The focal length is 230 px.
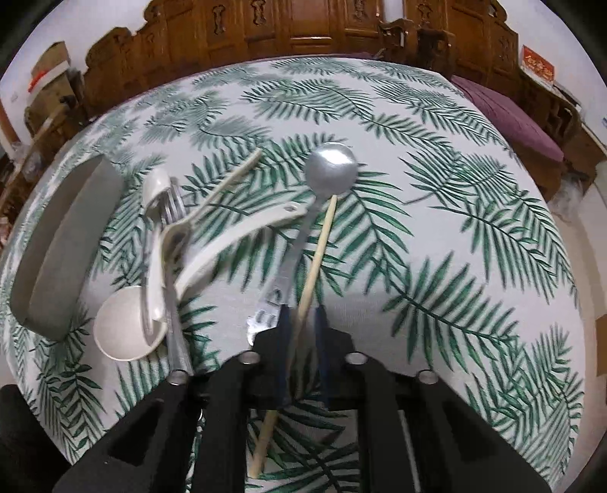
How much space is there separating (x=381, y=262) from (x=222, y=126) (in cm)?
25.0

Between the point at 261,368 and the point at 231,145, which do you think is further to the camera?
the point at 231,145

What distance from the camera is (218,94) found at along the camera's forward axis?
1.077 feet

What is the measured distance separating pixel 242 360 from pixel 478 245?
0.178 m

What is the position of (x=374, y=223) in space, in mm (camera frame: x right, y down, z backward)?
(51, -23, -159)

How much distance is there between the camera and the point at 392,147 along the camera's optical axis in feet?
0.666

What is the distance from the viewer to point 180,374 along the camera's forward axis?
0.218 ft

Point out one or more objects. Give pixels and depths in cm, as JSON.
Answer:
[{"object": "fork", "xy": [173, 205], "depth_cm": 18.2}, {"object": "steel spoon", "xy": [330, 171], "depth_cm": 16.5}, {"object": "pale chopstick", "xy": [319, 250], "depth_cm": 14.9}]

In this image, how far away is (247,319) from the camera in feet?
0.436

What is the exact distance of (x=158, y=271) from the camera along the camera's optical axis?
0.140 meters

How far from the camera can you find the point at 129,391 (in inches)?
4.28

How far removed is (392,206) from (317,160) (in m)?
0.067

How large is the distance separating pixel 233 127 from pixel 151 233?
0.164 meters

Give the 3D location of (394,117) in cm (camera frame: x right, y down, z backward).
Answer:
(11.4, -17.2, -23.6)

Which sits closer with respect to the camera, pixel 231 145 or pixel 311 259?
pixel 311 259

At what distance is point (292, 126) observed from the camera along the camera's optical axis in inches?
9.19

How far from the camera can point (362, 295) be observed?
13.5 centimetres

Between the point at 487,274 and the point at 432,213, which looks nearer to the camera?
the point at 487,274
